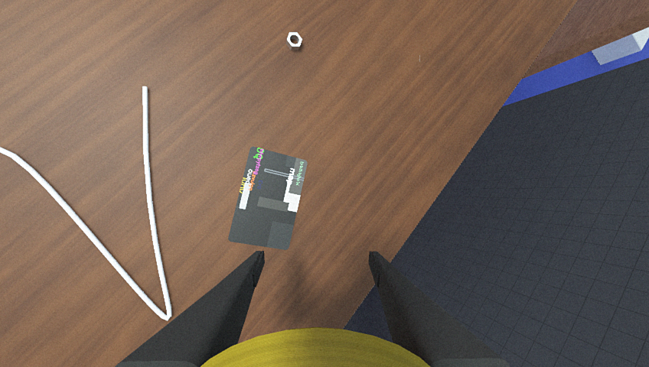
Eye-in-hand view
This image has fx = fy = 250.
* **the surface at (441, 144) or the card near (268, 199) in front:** card near (268, 199)
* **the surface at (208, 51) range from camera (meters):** 0.213
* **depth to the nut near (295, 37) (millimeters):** 233
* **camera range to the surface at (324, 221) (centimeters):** 24.0
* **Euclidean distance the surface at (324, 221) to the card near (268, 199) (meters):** 0.058
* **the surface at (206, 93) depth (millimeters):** 211
